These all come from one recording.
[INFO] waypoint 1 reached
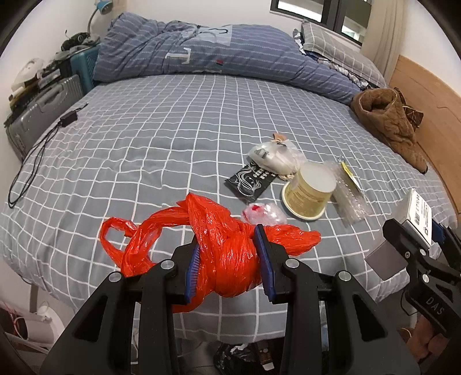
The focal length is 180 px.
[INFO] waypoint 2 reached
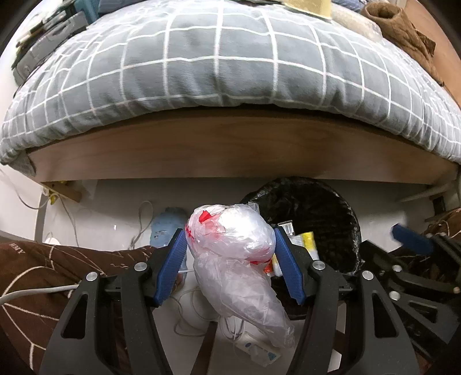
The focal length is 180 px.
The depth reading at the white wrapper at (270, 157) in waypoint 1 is 31.1 centimetres.
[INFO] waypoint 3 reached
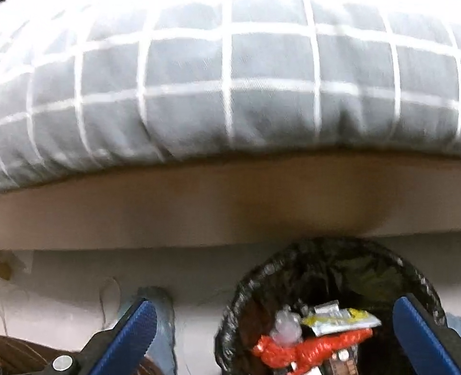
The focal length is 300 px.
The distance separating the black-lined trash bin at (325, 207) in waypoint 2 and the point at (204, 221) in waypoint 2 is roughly 34.5 centimetres.
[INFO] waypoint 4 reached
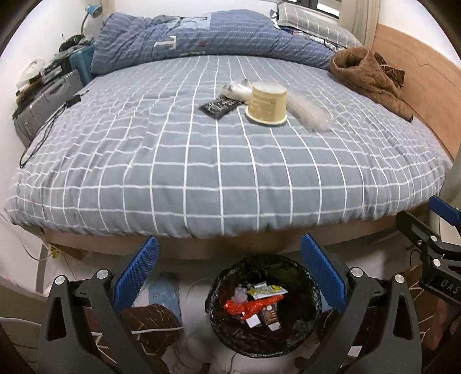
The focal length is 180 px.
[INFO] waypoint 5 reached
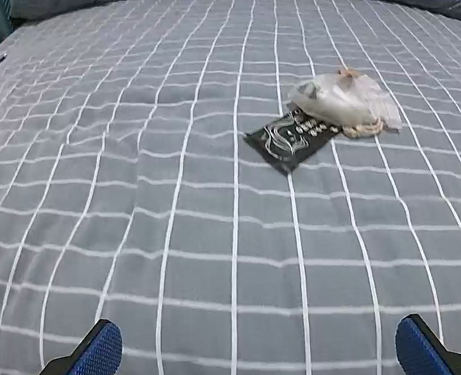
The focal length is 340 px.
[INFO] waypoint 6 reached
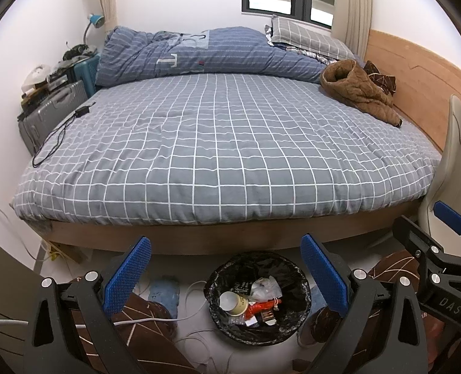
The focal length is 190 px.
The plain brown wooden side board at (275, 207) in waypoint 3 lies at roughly 27.8 centimetres from the camera.
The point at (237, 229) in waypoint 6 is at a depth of 41.7 centimetres.
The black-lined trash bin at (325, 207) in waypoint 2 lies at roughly 35.5 centimetres from the camera.
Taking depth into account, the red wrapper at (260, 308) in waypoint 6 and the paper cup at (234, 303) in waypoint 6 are 9.7 centimetres apart.
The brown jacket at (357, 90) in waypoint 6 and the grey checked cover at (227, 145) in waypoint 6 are 75.5 centimetres apart.
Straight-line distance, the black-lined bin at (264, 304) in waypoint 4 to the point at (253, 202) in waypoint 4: 39.3 centimetres.
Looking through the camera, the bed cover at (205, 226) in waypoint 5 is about 25.6 centimetres away.
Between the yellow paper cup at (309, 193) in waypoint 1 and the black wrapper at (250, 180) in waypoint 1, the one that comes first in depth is the yellow paper cup.
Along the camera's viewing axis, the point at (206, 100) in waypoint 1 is 53.2 centimetres out.
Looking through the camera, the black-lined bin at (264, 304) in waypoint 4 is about 43.8 centimetres away.
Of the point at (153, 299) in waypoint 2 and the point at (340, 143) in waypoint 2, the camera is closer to the point at (153, 299) in waypoint 2.
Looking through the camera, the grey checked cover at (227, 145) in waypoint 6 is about 43.0 centimetres away.
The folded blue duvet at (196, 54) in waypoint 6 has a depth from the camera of 85.2 centimetres.
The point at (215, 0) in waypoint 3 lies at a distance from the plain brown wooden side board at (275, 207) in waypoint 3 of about 19.0 centimetres.
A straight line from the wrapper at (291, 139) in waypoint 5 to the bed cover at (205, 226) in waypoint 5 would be 13.3 centimetres long.
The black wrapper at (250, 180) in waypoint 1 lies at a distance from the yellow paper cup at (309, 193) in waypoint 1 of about 10.7 centimetres.
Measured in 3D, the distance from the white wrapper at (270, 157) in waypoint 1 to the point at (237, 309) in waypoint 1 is 25.2 centimetres.
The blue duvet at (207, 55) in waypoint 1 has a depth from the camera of 64.7 centimetres.
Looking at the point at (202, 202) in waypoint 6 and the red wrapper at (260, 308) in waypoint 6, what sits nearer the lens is the point at (202, 202) in waypoint 6.
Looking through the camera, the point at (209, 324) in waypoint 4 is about 50.9 centimetres away.
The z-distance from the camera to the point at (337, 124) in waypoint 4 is 34.2 centimetres.
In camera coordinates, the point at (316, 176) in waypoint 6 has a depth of 36.3 centimetres.
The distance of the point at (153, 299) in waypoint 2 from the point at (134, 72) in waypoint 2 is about 17.7 centimetres.
